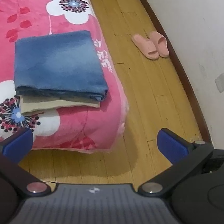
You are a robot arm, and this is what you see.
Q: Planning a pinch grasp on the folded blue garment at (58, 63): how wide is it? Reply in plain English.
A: The folded blue garment at (58, 63): about 22.9 centimetres.
